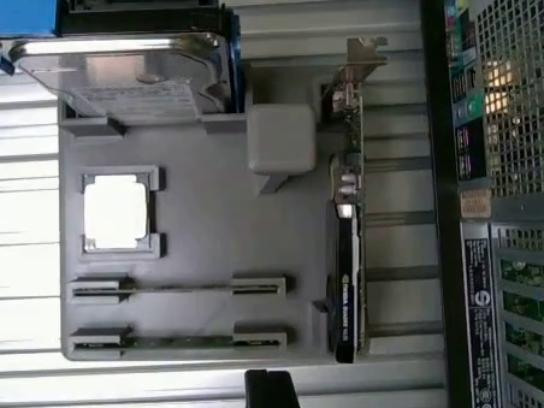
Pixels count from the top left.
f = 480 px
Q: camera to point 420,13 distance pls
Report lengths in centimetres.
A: 34.8
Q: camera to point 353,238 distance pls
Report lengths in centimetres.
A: 26.5
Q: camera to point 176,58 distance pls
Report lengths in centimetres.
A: 20.3
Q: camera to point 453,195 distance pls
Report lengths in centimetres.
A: 33.8
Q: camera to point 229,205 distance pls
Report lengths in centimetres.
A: 33.5
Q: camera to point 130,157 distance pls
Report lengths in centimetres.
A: 33.3
